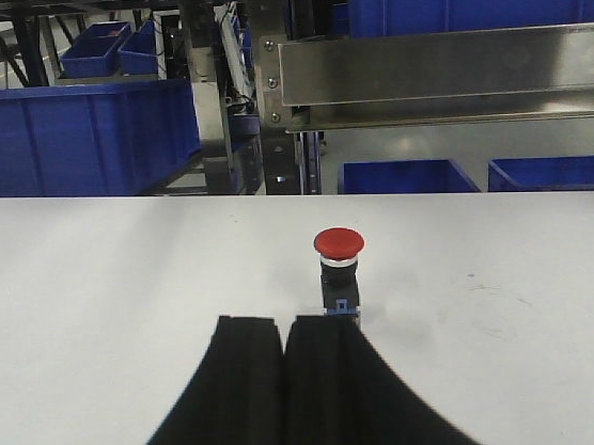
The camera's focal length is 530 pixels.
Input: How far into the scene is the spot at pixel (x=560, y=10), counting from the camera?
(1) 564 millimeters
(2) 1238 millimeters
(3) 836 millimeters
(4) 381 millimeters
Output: 1
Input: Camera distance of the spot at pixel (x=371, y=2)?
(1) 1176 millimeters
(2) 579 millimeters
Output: 2
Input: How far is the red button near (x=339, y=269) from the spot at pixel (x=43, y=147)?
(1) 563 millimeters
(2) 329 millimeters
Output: 1
